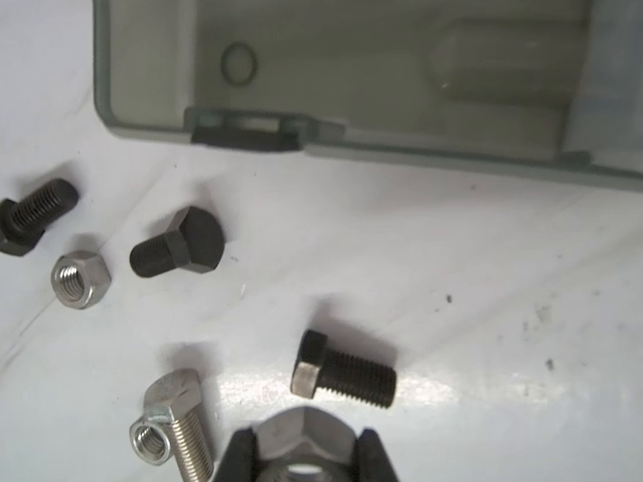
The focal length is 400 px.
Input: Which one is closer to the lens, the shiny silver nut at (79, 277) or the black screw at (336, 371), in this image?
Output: the black screw
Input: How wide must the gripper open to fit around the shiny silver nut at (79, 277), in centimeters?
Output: roughly 2.7 cm
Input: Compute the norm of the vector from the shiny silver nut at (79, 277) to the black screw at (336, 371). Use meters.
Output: roughly 0.133 m
